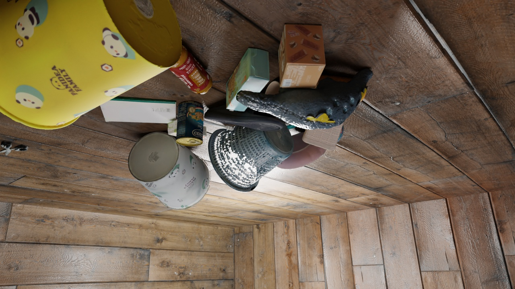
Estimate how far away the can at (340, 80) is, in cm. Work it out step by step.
Edges: (321, 75), (365, 96)
Real size: about 12.1 cm
Size in the image = sqrt((365 - 321)^2 + (96 - 75)^2) = 49 px
Focal length: about 370 px
Depth = focal length * real size / size in the image = 370 * 12.1 / 49 = 91.4 cm
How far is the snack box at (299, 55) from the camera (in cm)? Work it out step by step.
Edges: (302, 24), (302, 87)
Real size: about 13.1 cm
Size in the image = 87 - 24 = 63 px
Depth = focal length * real size / size in the image = 370 * 13.1 / 63 = 76.9 cm
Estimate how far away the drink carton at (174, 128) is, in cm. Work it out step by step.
Edges: (167, 127), (206, 129)
Real size: about 12.3 cm
Size in the image = sqrt((206 - 167)^2 + (129 - 127)^2) = 39 px
Depth = focal length * real size / size in the image = 370 * 12.3 / 39 = 116.7 cm
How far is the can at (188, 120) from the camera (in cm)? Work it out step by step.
Edges: (190, 100), (189, 146)
Real size: about 13.0 cm
Size in the image = sqrt((190 - 189)^2 + (146 - 100)^2) = 46 px
Depth = focal length * real size / size in the image = 370 * 13.0 / 46 = 104.6 cm
